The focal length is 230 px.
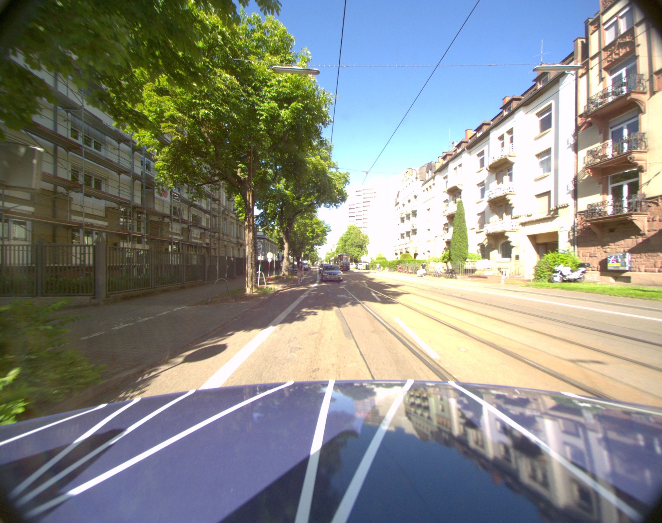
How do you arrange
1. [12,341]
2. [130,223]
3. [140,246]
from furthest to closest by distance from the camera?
[140,246]
[130,223]
[12,341]

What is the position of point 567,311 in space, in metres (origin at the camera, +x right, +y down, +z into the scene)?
(8.35, 1.67, 8.25)

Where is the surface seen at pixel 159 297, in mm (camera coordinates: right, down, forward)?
(-7671, 1504, 10341)

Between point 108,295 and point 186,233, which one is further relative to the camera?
point 186,233

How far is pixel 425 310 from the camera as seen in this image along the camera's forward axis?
25.8ft

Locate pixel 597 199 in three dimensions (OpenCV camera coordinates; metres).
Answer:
(17.76, -4.29, 15.55)

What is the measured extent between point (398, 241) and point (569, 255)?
127 feet

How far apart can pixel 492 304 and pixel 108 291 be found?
14487mm

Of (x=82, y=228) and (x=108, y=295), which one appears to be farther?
(x=82, y=228)

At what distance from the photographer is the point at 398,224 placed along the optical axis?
5474 centimetres

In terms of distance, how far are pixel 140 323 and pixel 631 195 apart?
2973 centimetres

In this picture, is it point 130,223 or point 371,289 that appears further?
point 130,223

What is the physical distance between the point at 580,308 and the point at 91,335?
49.8ft

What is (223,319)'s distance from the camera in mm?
7235

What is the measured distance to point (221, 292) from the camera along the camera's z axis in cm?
1240

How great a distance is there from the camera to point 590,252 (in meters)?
16.0

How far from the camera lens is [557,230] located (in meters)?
17.9

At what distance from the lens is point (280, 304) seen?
988 cm

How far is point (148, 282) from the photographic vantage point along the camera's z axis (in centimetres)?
1024

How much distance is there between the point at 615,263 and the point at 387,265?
31.1 metres

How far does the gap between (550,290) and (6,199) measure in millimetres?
19276

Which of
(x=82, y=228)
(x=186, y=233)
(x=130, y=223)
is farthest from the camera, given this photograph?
(x=186, y=233)

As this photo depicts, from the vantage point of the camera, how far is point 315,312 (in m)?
7.85
